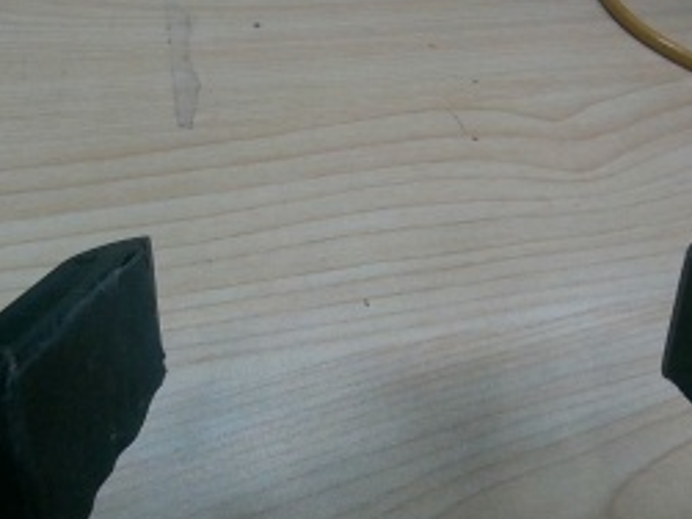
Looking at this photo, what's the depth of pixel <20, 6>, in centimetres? 23.3 cm
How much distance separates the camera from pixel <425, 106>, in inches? 7.8 in
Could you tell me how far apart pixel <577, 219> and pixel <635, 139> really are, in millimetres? 46 mm
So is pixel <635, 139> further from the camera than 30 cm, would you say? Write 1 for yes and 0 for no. 0
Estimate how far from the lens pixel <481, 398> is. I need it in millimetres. 131 mm
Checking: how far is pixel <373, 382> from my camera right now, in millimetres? 133 mm
